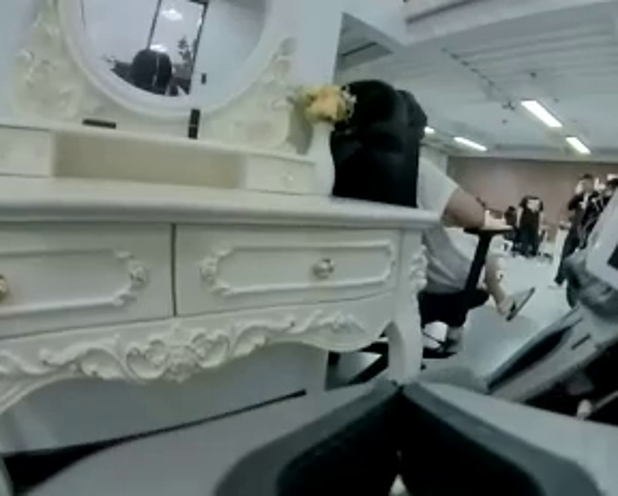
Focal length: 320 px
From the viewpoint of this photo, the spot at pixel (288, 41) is 84 cm away.
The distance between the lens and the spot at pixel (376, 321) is 61 cm.
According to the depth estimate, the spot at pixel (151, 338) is 42 cm from the camera.
